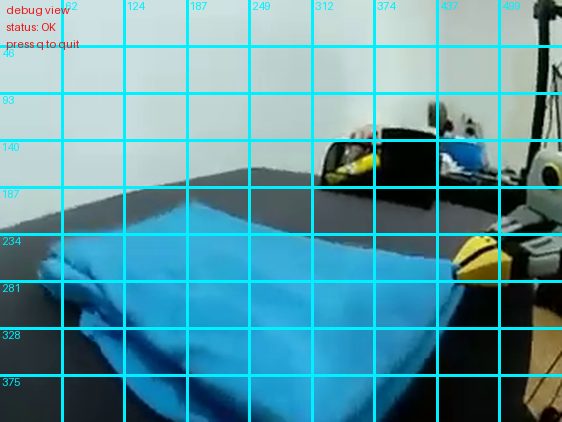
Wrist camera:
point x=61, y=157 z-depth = 0.553 m
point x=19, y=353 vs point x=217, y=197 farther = point x=217, y=197
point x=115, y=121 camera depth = 0.627 m
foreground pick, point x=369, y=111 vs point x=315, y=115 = point x=315, y=115
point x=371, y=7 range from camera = 1.290 m
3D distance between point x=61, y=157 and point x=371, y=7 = 1.294 m
